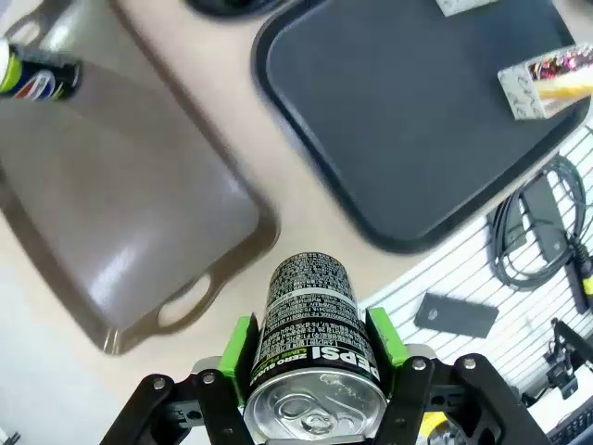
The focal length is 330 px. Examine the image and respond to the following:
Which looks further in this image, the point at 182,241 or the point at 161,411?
the point at 182,241

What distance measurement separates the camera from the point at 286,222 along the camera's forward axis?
0.325 meters

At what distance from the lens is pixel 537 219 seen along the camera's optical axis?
461 mm

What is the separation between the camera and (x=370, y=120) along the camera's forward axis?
295mm

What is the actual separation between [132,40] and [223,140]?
0.490 ft

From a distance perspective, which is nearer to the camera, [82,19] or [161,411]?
[161,411]

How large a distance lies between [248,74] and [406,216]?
0.205 metres

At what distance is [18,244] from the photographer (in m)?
0.332

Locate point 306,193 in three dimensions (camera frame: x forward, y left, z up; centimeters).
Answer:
(31.7, -0.3, 4.4)

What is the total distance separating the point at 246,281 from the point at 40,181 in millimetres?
279

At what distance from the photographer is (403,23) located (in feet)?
0.869

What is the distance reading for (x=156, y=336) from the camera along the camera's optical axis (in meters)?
0.339

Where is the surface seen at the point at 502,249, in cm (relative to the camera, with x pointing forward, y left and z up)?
(47.2, -32.0, -1.7)

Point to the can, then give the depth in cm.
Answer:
(314, 316), 11.8 cm

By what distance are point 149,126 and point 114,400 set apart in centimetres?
39.5

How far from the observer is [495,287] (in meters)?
0.515

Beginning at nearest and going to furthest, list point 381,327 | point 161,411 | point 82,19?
1. point 161,411
2. point 381,327
3. point 82,19

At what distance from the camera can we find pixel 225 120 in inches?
11.66
